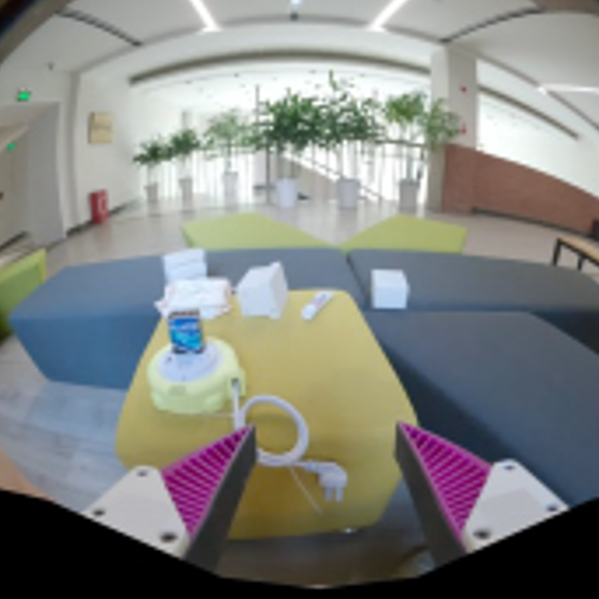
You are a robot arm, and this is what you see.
The camera sees point <120, 239> at a depth of 3.20 m.
Measured from the camera, point <313, 229> is 3.06 m away.
In this image, the depth of point <502, 127> is roughly 4.83 m.
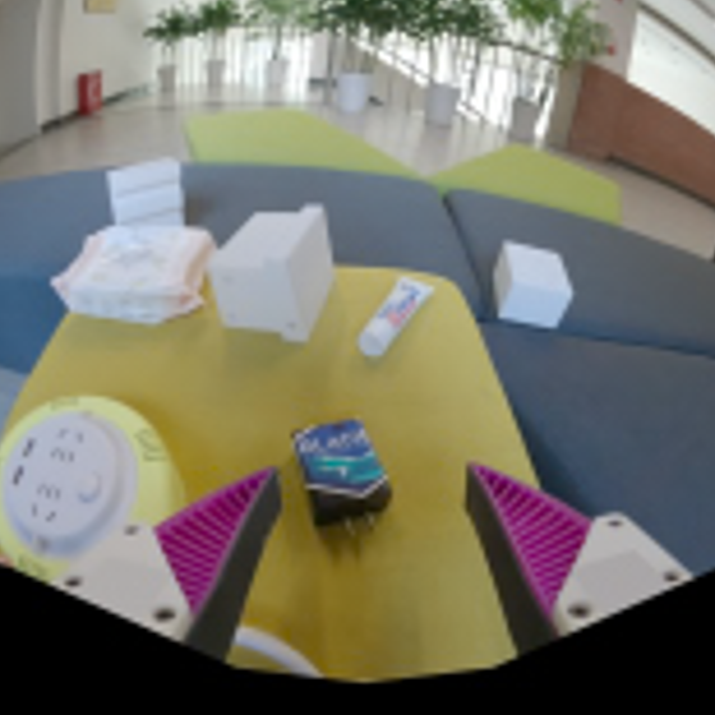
The camera sees point <380, 288> at a depth of 0.39 m.
Measured from the camera, point <537, 34> is 2.79 m away.
In this image, the depth of point <403, 94> is roughly 3.78 m.
